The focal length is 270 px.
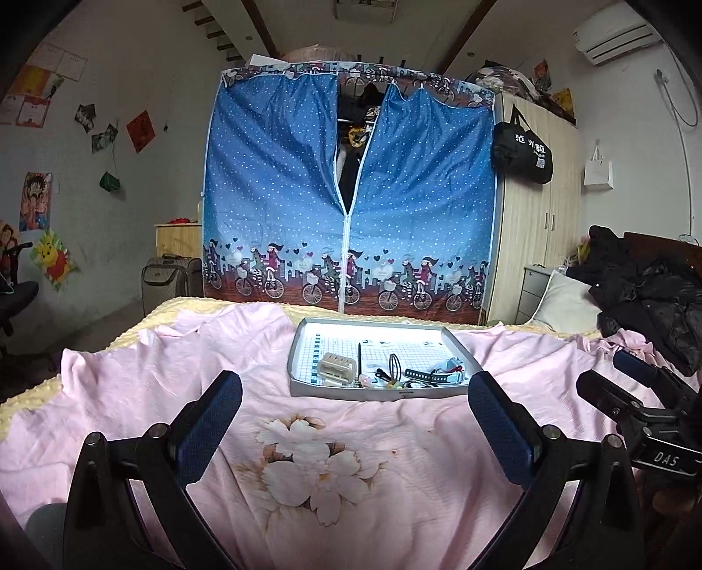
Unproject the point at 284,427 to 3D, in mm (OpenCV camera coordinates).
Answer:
(-84, 161, 294)

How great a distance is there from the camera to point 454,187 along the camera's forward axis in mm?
1170

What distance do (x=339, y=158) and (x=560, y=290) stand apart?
1192 millimetres

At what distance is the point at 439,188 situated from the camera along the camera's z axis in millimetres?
1179

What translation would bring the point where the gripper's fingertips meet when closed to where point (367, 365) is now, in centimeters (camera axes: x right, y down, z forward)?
(2.8, 9.9, 37.5)

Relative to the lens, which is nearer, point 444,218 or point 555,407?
point 555,407

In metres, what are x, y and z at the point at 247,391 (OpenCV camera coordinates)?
(-0.151, 0.138, 0.350)

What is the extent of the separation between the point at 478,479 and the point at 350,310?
3.656ft

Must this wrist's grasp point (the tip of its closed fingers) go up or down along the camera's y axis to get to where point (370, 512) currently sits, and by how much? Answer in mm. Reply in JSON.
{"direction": "down", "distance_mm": 158}

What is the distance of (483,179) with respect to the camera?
117.3 centimetres

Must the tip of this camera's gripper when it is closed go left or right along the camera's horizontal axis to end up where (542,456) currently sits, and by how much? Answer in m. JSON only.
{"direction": "right", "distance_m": 0.055}

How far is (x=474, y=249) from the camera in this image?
126.8 centimetres

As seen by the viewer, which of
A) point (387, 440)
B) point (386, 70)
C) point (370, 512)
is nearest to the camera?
point (370, 512)

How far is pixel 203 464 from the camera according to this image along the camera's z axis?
6.5 centimetres

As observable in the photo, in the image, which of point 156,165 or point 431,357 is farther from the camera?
point 156,165

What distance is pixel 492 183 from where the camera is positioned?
1199 millimetres

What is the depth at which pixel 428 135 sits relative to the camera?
1120 mm

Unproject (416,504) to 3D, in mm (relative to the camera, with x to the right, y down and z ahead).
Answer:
(61, 198, 194)

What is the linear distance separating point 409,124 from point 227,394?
4.494ft

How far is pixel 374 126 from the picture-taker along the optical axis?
110.5cm

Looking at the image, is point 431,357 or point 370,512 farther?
point 431,357

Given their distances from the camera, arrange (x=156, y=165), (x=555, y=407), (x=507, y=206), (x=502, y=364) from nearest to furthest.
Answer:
(x=555, y=407) < (x=502, y=364) < (x=507, y=206) < (x=156, y=165)

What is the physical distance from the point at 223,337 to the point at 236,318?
6.9 cm

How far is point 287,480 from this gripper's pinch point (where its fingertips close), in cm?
16.0

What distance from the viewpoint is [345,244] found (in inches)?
48.45

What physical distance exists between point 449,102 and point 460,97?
0.089m

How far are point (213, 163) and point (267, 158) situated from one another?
31.3cm
